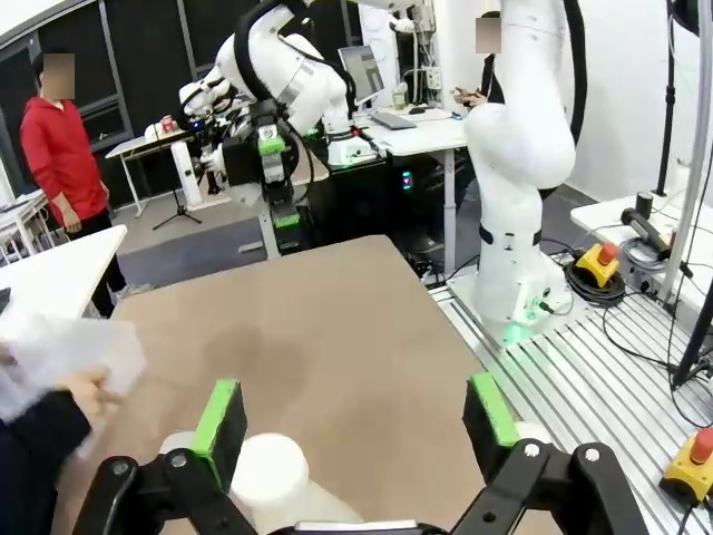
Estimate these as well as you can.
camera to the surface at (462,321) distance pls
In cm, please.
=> roughly 77.2 cm
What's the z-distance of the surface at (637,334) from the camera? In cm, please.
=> roughly 65.8 cm
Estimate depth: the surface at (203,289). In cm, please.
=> roughly 75.1 cm
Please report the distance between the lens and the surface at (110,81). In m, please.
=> roughly 3.220 m
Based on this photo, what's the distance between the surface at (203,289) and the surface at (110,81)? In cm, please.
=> roughly 383.3 cm
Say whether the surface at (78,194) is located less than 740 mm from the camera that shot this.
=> no
